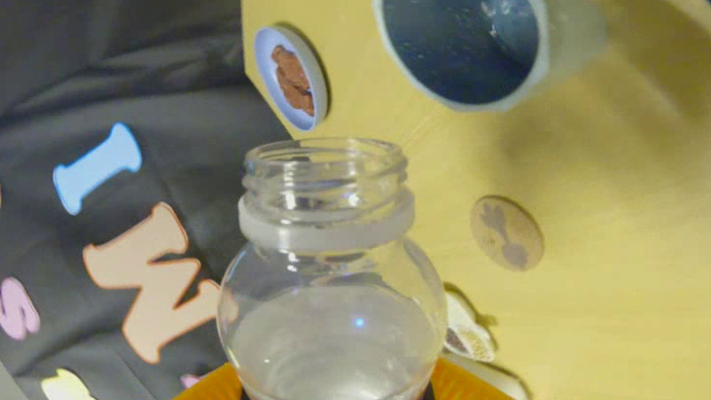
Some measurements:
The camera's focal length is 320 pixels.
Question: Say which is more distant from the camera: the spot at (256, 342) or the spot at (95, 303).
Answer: The spot at (95, 303)

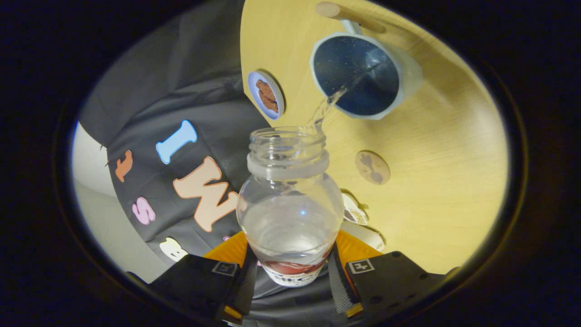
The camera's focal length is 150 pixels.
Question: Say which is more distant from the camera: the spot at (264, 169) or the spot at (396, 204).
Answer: The spot at (396, 204)

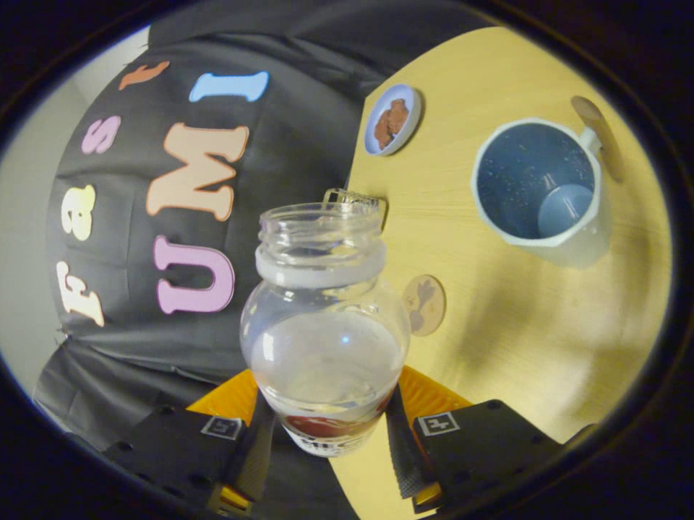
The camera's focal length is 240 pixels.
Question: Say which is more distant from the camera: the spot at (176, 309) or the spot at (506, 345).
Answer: The spot at (176, 309)

